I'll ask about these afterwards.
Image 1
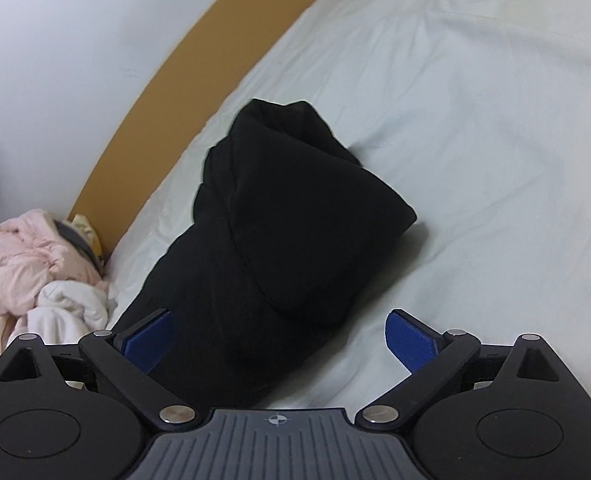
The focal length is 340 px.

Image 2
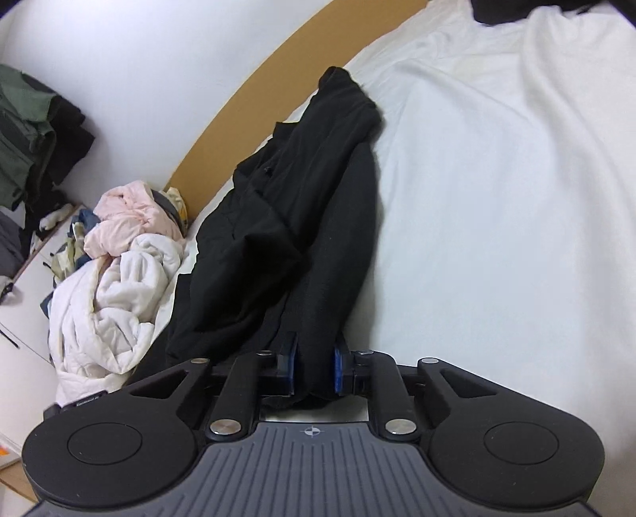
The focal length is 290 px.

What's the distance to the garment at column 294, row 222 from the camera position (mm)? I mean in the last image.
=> 258mm
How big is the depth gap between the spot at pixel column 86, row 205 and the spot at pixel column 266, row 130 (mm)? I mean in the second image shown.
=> 285mm
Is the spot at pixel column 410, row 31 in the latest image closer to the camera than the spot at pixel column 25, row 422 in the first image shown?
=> No
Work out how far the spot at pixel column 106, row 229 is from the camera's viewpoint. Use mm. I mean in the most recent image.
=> 723mm
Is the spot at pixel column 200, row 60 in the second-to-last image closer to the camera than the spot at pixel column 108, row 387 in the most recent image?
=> No
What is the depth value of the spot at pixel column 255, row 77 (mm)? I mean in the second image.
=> 863mm
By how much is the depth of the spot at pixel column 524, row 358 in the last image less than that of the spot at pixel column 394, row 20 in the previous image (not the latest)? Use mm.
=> 291mm
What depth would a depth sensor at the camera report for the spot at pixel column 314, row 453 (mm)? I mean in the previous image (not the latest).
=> 49mm
